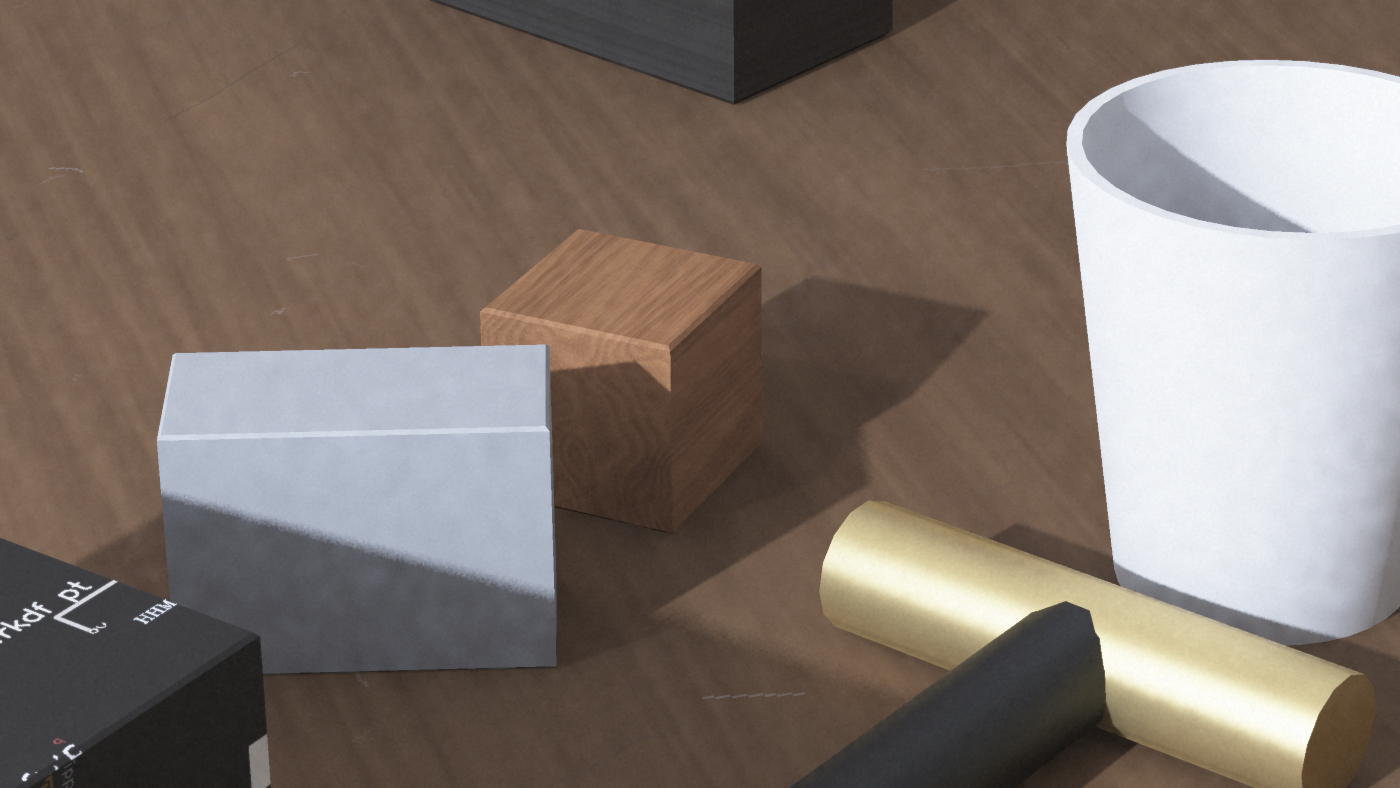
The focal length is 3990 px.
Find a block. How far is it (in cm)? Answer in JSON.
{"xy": [641, 371], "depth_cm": 82.3}
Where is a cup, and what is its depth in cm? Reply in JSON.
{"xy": [1247, 338], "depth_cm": 75.6}
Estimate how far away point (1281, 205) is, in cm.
82.4
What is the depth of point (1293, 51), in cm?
106.9
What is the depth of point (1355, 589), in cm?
79.2
